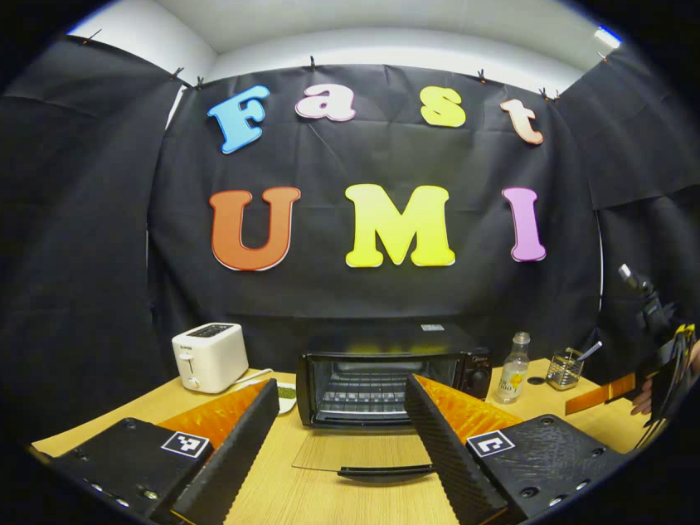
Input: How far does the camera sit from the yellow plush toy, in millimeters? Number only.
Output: Not visible
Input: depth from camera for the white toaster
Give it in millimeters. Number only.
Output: 480
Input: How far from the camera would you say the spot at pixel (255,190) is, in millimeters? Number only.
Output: 800
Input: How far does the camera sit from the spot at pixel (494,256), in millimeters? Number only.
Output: 752
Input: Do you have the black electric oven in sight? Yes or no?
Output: Yes
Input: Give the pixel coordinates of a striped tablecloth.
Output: No striped tablecloth in this image
